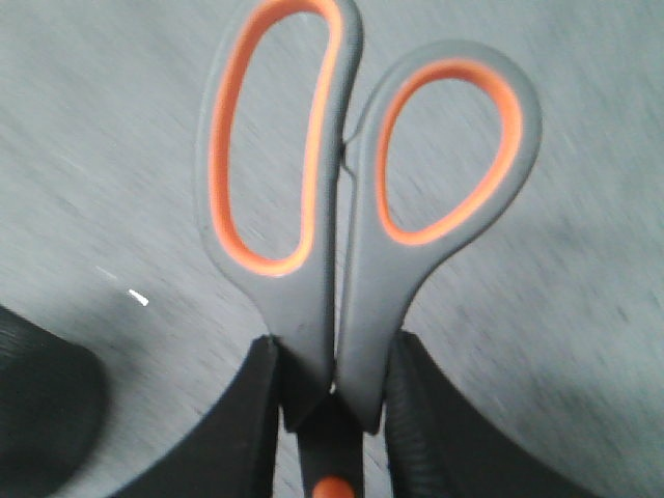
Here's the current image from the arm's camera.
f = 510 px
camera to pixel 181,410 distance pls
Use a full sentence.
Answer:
Relative to the camera, pixel 181,410 sits at a depth of 247 millimetres.
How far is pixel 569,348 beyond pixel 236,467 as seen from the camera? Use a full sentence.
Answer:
The depth of pixel 569,348 exceeds that of pixel 236,467 by 164 millimetres.
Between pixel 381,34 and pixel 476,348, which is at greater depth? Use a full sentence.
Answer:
Comparing pixel 381,34 with pixel 476,348, the object at greater depth is pixel 381,34.
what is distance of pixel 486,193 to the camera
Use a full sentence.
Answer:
The estimated depth of pixel 486,193 from the camera is 126 millimetres.
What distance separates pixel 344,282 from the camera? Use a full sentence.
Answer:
The camera depth at pixel 344,282 is 123 millimetres.
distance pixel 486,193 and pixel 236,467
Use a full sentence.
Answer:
In the real scene, pixel 486,193 and pixel 236,467 are separated by 88 millimetres, point to point.
